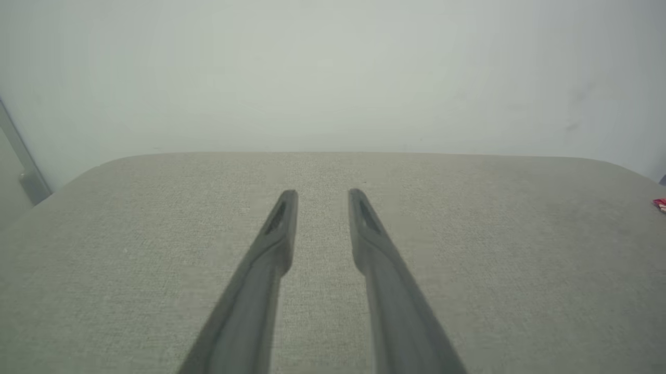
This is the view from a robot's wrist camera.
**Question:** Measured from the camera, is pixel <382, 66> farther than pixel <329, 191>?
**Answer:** Yep

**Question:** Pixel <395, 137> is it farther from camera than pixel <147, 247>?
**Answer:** Yep

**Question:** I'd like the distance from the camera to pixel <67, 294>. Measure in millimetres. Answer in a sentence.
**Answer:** The range from the camera to pixel <67, 294> is 210 millimetres.

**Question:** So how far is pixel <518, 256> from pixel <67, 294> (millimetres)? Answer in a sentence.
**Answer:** The direct distance between pixel <518, 256> and pixel <67, 294> works out to 434 millimetres.

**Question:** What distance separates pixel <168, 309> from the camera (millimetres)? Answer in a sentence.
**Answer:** Pixel <168, 309> is at a depth of 203 millimetres.

